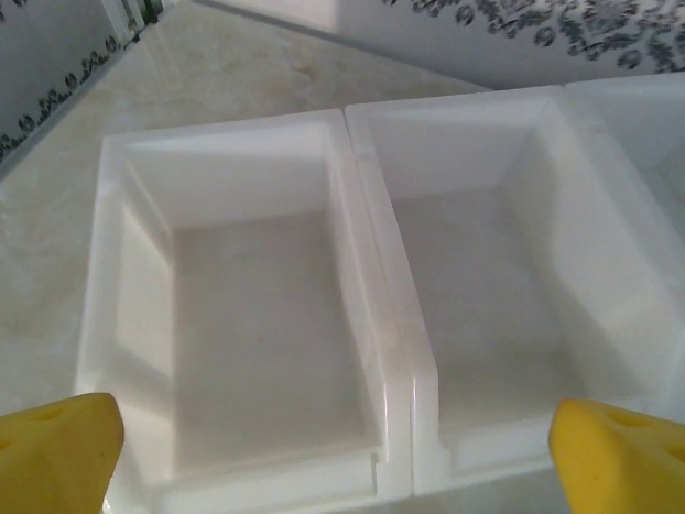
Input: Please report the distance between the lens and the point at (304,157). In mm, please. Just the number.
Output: 239
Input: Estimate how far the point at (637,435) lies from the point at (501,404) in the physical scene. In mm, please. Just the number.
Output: 167
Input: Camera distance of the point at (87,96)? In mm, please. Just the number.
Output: 331
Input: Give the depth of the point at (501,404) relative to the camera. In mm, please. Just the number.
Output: 231
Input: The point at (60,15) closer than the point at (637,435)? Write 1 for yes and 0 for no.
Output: 0
